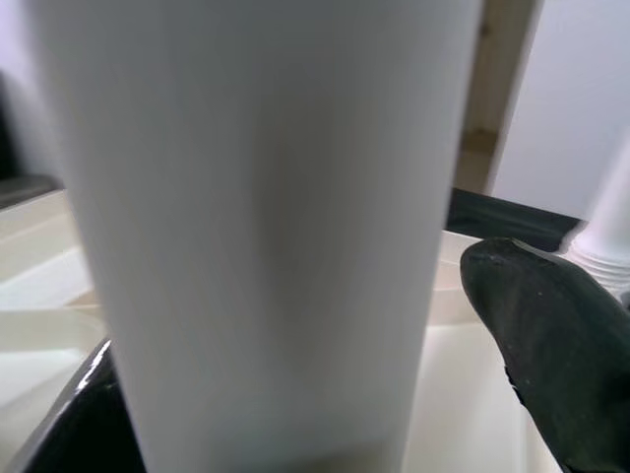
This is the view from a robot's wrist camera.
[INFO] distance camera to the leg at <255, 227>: 5 centimetres.
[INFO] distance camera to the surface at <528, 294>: 7 centimetres.
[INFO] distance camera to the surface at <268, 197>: 5 centimetres.
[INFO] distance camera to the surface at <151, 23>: 4 centimetres.
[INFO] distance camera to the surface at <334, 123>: 5 centimetres.
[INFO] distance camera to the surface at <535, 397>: 7 centimetres.
